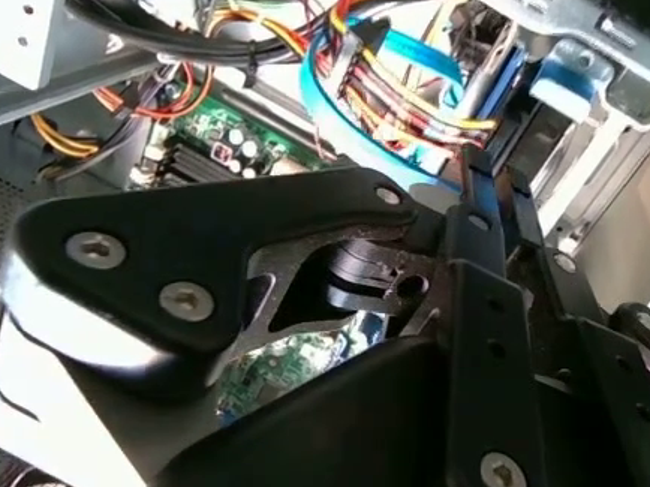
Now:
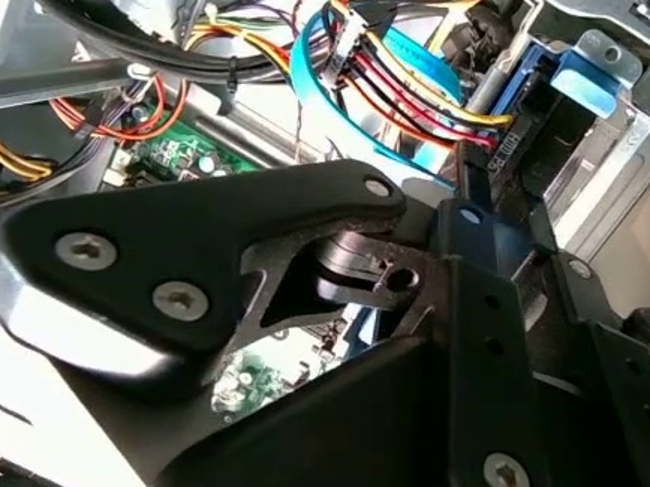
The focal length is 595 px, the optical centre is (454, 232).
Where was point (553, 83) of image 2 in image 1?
[531, 91]
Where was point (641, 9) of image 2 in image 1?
[606, 24]
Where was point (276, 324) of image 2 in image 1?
[285, 329]
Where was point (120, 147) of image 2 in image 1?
[157, 123]
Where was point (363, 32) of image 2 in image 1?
[359, 50]
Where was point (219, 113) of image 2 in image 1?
[244, 86]
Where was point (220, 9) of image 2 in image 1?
out of view
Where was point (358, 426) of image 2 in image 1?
on the gripper
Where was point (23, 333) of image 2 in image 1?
on the gripper
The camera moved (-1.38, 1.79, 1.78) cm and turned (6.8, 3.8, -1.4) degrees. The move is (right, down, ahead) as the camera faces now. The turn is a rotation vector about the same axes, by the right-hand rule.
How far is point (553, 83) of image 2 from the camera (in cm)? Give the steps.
Match in image 1: (531, 91)
Lens distortion: small
Without the rotation = (531, 91) rotated by (-6.8, -3.8, 1.4) degrees = (492, 166)
Disparity in y = 166 − 83 = 83 px
Pixels from centre = 166 − 232 = -66 px
Depth = (focal length × move down − pixels from centre × move ahead) ÷ disparity = (595 × 1.79 − (-66) × 1.78) ÷ 83 = (1065.05 − (-117.48)) ÷ 83 = 1182.53 ÷ 83 = 14.2 cm
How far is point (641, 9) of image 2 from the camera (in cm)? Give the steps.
Match in image 1: (606, 24)
Lens distortion: small
Without the rotation = (606, 24) rotated by (-6.8, -3.8, 1.4) degrees = (564, 106)
Disparity in y = 106 − 9 = 97 px
Pixels from centre = 106 − 232 = -126 px
Depth = (focal length × move down − pixels from centre × move ahead) ÷ disparity = (595 × 1.79 − (-126) × 1.78) ÷ 97 = (1065.05 − (-224.28)) ÷ 97 = 1289.33 ÷ 97 = 13.3 cm
